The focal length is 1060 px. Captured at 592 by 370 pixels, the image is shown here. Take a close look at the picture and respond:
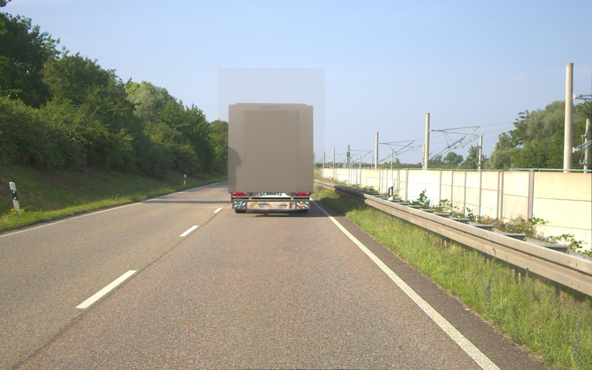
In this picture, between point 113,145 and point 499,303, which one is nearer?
point 499,303

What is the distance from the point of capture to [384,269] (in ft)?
50.8

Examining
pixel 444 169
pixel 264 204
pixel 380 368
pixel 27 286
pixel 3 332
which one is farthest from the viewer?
pixel 444 169

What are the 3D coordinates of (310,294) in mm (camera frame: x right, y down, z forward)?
(189, 1326, 12409)

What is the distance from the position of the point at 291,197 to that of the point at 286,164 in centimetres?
113

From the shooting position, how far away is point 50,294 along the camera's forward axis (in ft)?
40.4

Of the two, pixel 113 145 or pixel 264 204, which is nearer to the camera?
pixel 264 204

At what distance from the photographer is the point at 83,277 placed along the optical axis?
561 inches

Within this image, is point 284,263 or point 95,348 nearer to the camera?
point 95,348

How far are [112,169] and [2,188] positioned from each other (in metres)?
31.1

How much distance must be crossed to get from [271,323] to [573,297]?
336 cm

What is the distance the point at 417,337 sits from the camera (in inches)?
371

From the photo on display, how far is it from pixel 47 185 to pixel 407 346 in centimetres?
3586

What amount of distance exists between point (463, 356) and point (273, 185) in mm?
26143

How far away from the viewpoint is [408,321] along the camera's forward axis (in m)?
10.4

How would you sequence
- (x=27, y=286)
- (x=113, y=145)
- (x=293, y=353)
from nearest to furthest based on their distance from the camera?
(x=293, y=353), (x=27, y=286), (x=113, y=145)

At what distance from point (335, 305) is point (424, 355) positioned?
10.3ft

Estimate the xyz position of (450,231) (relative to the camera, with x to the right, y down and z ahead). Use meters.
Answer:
(2.56, 0.81, 17.31)

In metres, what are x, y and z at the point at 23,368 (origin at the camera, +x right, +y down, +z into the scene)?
(-2.02, 1.39, 7.87)

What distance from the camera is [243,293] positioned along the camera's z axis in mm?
12517

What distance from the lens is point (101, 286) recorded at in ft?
42.6

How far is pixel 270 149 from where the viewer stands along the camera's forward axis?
101 feet

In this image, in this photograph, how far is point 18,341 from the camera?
9020 millimetres
